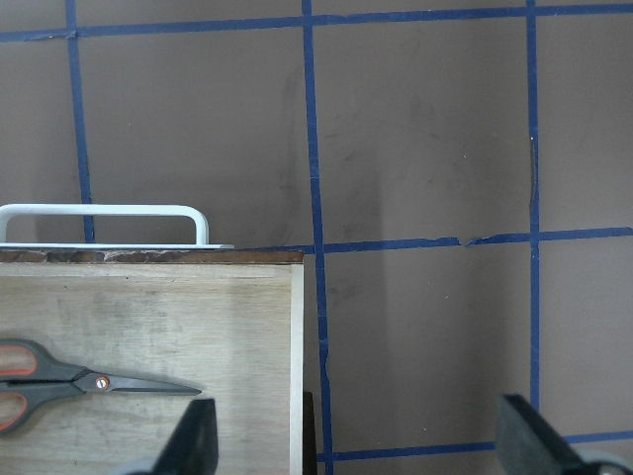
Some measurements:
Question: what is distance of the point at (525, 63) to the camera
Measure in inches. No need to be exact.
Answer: Approximately 19 inches

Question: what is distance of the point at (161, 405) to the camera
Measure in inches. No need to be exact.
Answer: Approximately 15 inches

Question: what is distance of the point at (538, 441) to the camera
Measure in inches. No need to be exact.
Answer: Approximately 5 inches

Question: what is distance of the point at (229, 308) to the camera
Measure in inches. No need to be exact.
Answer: Approximately 15 inches

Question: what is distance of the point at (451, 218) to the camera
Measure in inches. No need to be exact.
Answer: Approximately 20 inches

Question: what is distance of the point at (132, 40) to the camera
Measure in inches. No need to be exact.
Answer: Approximately 19 inches

